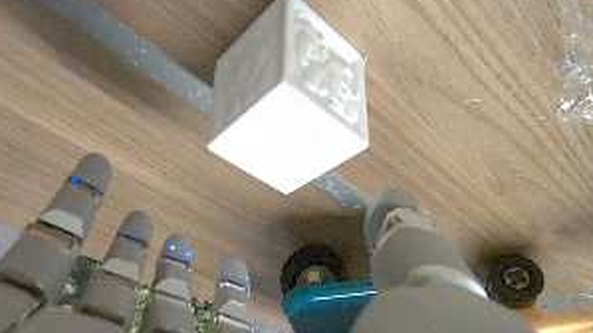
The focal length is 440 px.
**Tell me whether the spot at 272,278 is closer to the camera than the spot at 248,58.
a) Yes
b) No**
b

